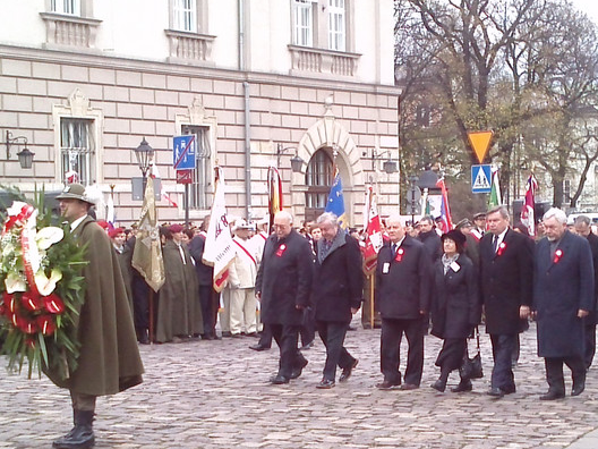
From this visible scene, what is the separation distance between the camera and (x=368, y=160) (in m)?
39.0

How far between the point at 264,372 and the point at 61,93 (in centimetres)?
1587

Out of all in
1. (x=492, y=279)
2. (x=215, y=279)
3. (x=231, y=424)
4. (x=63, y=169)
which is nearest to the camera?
(x=231, y=424)

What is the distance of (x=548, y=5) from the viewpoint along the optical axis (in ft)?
160

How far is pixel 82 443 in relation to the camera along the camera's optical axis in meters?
10.0

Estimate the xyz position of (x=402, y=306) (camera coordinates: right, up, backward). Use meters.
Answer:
(1.10, -0.87, -14.00)

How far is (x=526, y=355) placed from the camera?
18462 millimetres

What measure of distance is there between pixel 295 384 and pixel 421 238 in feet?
10.9

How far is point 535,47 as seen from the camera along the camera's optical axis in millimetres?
48842

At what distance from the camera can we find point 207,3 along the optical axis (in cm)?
3394

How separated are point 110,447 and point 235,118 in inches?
977

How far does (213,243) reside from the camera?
21332 millimetres

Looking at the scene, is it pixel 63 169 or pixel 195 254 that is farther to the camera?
pixel 63 169

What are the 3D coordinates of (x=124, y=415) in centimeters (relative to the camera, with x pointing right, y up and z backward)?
(-159, -174, -1210)

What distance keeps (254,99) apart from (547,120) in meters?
15.1

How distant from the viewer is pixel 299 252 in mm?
14458

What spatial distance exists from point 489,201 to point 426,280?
11.8 meters

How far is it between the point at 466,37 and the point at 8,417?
126 ft

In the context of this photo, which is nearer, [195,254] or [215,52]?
[195,254]

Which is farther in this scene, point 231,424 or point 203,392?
point 203,392

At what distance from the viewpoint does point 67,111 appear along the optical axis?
1200 inches

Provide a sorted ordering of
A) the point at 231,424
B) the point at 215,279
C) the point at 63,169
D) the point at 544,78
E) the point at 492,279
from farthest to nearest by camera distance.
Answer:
the point at 544,78 → the point at 63,169 → the point at 215,279 → the point at 492,279 → the point at 231,424

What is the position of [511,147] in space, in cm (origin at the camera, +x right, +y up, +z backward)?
(765, 276, -4778)
